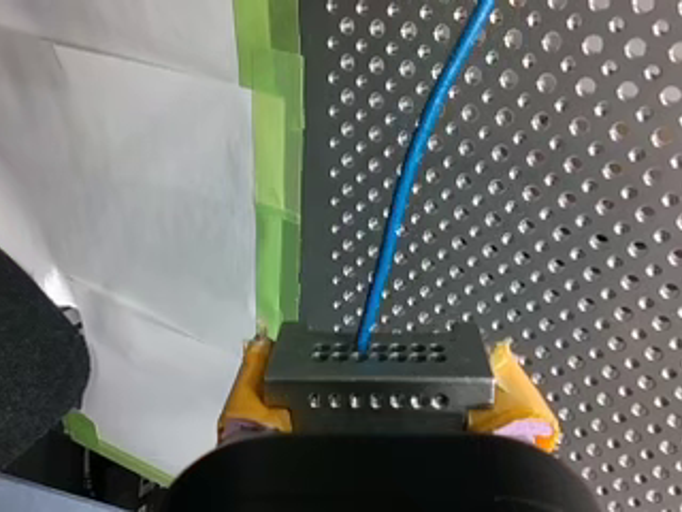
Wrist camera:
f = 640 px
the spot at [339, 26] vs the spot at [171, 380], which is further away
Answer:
The spot at [171, 380]
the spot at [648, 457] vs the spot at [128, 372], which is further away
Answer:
The spot at [128, 372]
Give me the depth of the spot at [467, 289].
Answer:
40.8 cm
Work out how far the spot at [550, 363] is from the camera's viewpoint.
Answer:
39.4 cm
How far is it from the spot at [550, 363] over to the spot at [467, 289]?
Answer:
6.9 cm
